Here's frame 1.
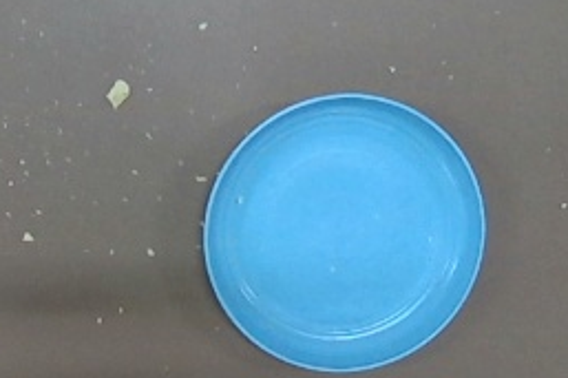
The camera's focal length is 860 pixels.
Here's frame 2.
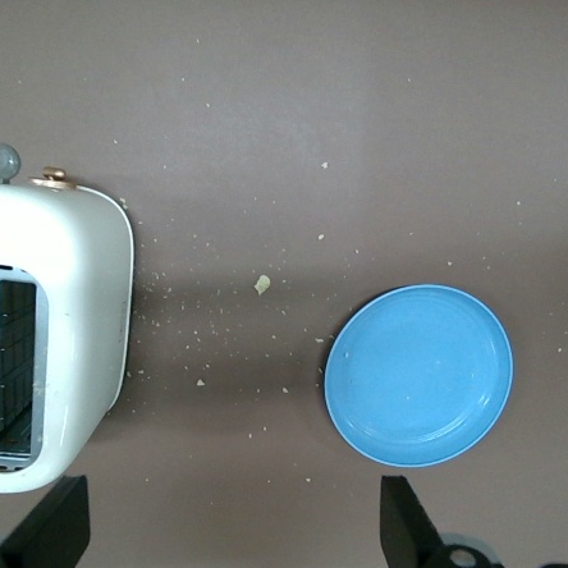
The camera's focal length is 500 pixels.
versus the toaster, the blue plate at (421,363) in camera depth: farther
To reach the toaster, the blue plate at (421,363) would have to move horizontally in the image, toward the left.
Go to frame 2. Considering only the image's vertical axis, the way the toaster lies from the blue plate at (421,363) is up.
